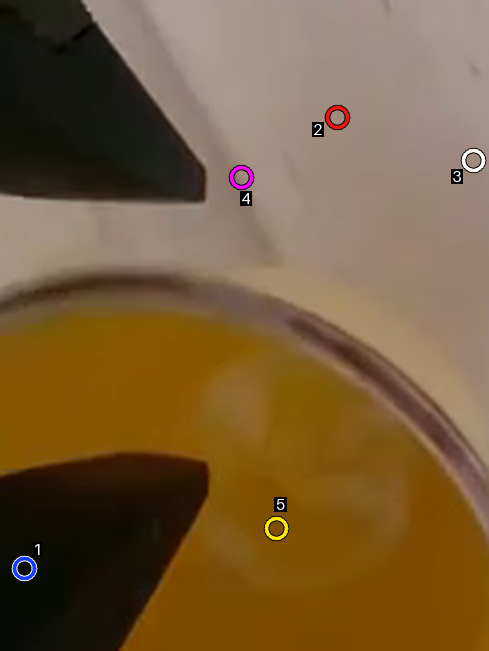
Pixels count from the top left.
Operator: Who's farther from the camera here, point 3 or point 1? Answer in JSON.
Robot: {"estimate": "point 3"}
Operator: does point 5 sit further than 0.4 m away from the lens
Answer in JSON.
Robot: {"estimate": false}
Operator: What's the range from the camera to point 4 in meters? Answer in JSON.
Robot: {"estimate_m": 0.196}
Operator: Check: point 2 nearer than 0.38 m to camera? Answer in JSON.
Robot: {"estimate": true}
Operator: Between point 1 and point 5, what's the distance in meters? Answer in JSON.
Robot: {"estimate_m": 0.117}
